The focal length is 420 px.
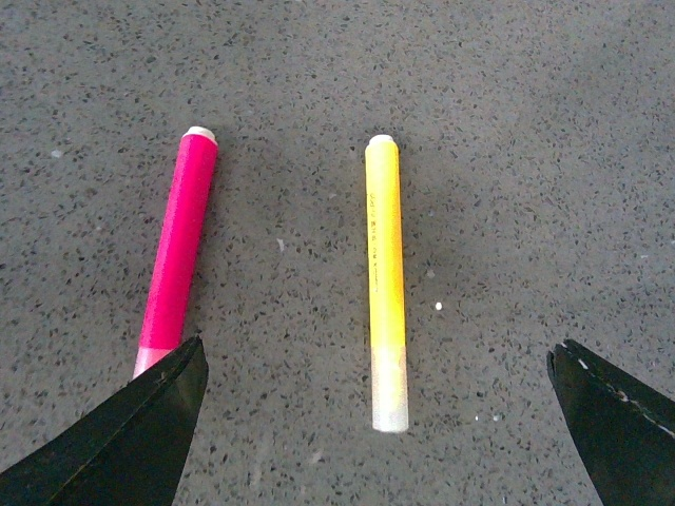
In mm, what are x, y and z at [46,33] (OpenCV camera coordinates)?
(-137, -106, 196)

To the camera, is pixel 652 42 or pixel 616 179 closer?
pixel 616 179

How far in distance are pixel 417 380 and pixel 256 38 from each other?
0.182 meters

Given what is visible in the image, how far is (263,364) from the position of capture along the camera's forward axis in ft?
0.585

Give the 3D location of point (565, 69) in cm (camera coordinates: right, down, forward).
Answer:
(12.4, -10.3, 22.7)

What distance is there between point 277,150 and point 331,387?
111mm

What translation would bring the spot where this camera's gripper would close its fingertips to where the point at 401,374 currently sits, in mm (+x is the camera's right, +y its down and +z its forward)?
(18, 26, 73)

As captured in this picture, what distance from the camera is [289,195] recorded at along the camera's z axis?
0.194m

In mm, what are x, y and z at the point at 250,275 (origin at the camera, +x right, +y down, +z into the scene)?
(-39, 8, 185)

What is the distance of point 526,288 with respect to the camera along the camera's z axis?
0.199 m

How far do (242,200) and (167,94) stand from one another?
0.063 meters

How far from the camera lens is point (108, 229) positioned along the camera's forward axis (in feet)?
0.595

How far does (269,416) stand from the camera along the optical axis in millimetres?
175

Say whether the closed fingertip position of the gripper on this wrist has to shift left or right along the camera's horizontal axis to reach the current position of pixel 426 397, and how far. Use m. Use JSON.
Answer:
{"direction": "right", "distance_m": 0.031}

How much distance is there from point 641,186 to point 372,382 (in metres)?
0.175

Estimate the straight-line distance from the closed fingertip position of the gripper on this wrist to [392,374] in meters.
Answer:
0.078

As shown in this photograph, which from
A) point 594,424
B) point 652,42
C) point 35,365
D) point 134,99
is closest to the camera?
point 594,424

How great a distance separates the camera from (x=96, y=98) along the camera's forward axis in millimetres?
192

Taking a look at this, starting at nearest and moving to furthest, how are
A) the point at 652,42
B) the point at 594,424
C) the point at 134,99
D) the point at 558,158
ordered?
the point at 594,424 < the point at 134,99 < the point at 558,158 < the point at 652,42

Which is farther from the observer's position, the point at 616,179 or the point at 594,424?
the point at 616,179

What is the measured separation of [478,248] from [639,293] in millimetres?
85

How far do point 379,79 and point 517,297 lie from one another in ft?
0.417

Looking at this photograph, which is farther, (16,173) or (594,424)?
(16,173)

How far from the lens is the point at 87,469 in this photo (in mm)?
61

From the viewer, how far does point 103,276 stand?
0.177 meters

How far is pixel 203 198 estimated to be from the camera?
0.594 ft

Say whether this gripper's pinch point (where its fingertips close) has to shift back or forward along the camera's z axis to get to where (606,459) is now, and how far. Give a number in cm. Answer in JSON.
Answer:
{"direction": "back", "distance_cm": 1.9}
